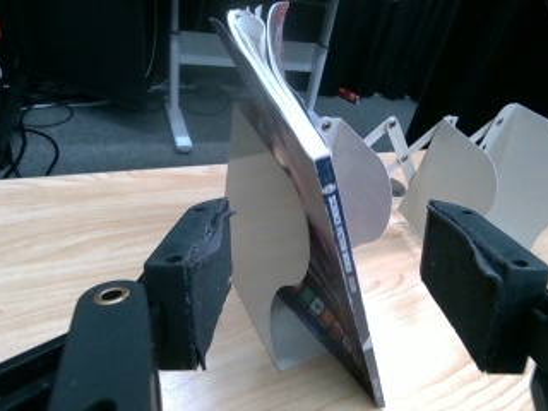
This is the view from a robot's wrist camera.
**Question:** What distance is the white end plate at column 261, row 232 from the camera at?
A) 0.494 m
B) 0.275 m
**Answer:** B

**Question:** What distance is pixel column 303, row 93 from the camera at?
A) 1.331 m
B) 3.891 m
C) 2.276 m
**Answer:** C

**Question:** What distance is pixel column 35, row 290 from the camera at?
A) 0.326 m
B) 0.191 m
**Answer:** A

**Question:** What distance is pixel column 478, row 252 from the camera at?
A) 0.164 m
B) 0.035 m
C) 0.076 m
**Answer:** C

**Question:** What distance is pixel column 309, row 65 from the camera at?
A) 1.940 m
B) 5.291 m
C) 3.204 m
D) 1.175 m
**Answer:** A

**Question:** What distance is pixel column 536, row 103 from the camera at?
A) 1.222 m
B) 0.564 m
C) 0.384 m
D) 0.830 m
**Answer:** A

